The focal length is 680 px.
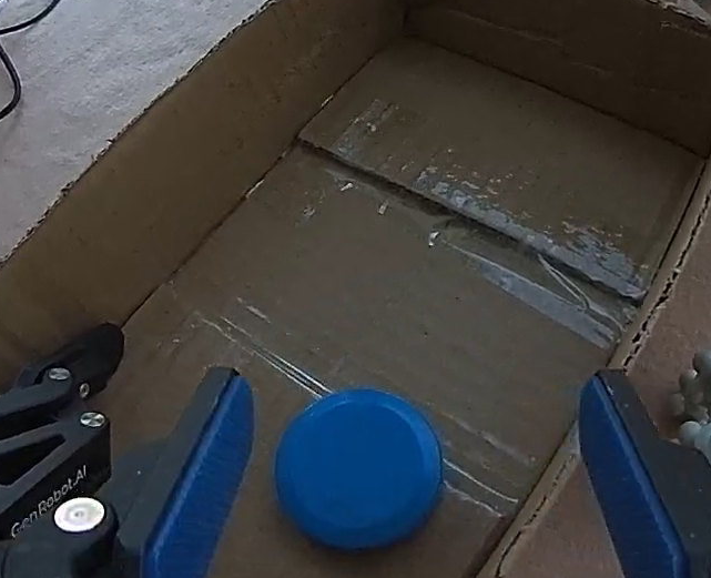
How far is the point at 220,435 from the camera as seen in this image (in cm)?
10.4

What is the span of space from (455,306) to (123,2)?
0.915ft

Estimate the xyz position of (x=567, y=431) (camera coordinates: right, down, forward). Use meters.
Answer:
(0.067, 0.047, 0.210)

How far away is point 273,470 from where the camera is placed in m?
0.219

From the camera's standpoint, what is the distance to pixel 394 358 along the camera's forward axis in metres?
0.232

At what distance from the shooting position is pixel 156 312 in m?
0.253

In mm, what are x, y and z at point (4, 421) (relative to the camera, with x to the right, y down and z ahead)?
(-95, 38, 168)

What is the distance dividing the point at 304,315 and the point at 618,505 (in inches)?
6.47

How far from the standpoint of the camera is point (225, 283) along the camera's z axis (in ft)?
0.843

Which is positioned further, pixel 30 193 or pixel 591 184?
pixel 30 193

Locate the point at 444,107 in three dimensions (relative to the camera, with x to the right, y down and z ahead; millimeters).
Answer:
(37, -76, 281)

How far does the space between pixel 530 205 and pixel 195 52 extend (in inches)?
7.55

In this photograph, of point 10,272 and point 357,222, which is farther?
point 357,222

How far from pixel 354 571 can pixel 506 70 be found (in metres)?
0.214

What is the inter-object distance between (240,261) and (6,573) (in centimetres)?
19.7

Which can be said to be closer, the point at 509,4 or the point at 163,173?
the point at 163,173

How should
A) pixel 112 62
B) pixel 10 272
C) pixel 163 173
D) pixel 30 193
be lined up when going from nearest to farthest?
pixel 10 272, pixel 163 173, pixel 30 193, pixel 112 62

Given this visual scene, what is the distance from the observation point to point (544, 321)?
9.02 inches

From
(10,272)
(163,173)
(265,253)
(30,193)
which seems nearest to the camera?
(10,272)

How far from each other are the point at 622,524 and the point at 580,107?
8.70 inches

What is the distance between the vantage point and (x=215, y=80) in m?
0.241

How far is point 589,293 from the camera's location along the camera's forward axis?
0.230m

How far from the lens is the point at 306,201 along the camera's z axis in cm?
27.0
